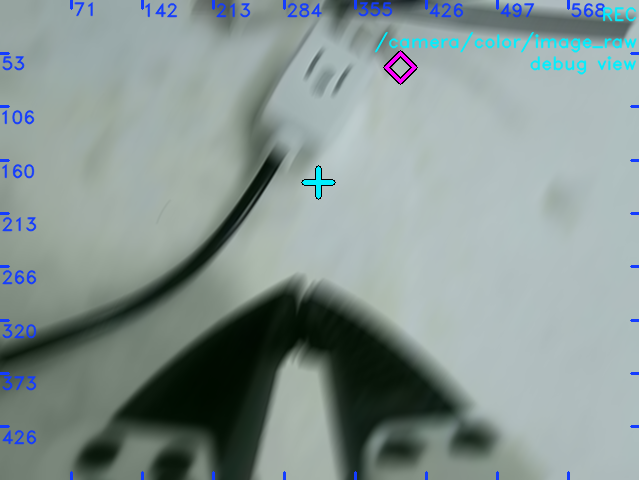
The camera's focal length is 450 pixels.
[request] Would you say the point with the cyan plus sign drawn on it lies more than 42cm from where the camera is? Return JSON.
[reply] {"estimate": false}
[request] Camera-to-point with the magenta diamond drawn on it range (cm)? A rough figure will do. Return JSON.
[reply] {"estimate_cm": 20}
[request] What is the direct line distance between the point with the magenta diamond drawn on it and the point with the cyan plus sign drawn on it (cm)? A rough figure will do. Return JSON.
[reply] {"estimate_cm": 7}
